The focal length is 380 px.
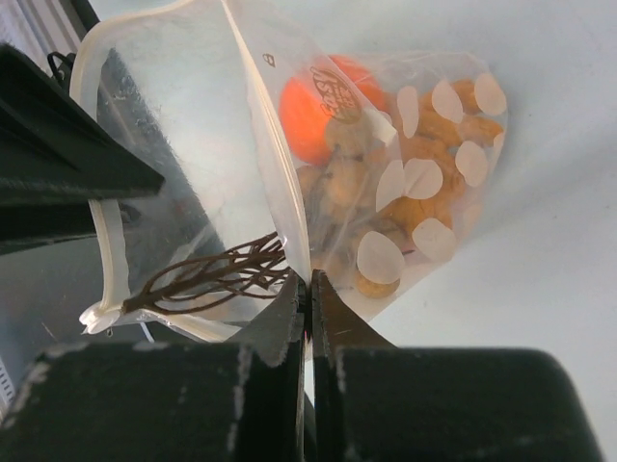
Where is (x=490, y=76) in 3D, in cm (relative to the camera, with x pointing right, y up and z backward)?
(14.1, 12.0, -29.7)

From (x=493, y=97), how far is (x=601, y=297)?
17.8 cm

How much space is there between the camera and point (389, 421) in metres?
0.03

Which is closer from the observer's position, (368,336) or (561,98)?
(368,336)

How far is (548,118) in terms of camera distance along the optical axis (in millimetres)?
293

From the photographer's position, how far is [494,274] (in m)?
0.32

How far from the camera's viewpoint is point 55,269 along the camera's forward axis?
552mm

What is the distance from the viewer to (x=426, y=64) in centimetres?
30.7

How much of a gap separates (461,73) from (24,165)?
295 mm

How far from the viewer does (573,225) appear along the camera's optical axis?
0.29m

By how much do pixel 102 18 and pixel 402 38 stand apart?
0.39 metres

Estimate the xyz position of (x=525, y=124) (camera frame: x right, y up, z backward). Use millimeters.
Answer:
(171, 82, -299)

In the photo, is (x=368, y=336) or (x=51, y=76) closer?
(x=368, y=336)

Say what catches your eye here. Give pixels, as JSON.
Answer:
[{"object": "orange fruit", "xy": [318, 106]}]

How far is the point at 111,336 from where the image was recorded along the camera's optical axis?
1.678 feet

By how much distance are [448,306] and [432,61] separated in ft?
0.69

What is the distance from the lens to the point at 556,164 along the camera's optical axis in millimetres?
293
